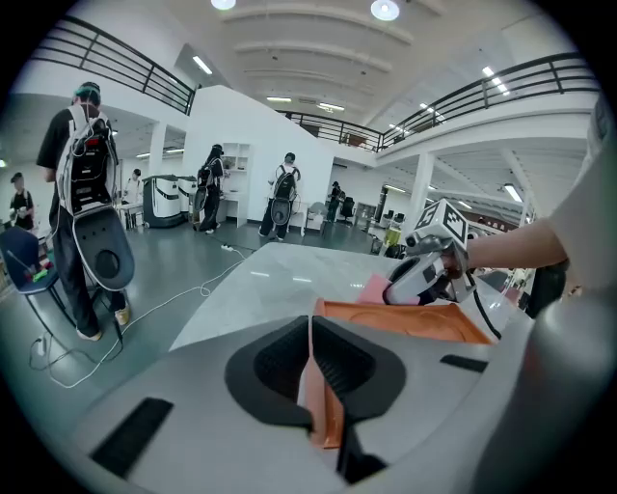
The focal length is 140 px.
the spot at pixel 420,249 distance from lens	20.4 cm.
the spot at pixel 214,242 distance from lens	210.6 cm.
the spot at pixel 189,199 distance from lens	261.4 cm.
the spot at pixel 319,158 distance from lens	308.8 cm.
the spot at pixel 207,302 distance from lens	21.5 cm.
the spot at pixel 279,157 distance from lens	297.5 cm.
